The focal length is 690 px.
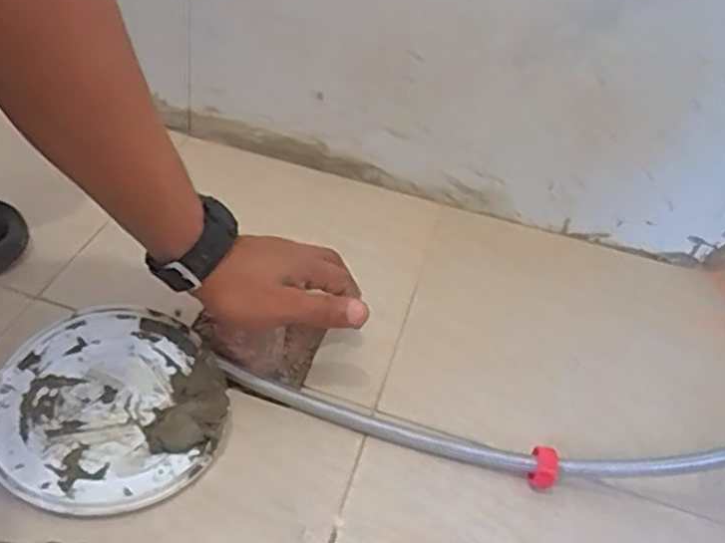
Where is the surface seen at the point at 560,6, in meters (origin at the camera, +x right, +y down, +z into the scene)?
(0.167, -0.229, 0.642)

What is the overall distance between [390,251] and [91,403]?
0.326 metres

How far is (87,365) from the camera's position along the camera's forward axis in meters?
0.504

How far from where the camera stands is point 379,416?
0.528 meters

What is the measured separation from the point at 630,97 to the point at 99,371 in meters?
0.525

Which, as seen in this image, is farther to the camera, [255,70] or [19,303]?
[255,70]

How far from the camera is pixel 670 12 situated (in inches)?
24.07

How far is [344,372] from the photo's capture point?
558 mm

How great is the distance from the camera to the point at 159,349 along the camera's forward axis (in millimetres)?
517

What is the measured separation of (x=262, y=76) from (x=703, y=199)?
452 millimetres

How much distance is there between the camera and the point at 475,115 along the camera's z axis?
2.357 ft

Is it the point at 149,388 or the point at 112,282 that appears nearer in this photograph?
the point at 149,388

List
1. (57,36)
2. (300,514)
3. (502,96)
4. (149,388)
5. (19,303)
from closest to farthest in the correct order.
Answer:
1. (57,36)
2. (300,514)
3. (149,388)
4. (19,303)
5. (502,96)

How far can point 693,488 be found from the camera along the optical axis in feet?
1.703

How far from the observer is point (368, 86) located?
28.69 inches

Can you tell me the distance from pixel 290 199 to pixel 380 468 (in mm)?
338

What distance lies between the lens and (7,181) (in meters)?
0.774

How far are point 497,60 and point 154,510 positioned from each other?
50.8 centimetres

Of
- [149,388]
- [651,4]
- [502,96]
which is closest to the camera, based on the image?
[149,388]

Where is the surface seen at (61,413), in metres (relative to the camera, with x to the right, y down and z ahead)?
(-0.220, 0.104, 0.474)

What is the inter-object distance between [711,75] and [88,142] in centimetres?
51.9

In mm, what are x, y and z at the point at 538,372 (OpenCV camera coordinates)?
(143, 86, 598)

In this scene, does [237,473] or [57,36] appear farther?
[237,473]
